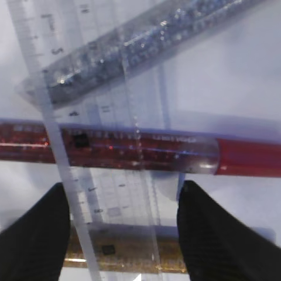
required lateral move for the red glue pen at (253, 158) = right
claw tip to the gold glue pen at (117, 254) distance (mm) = 29
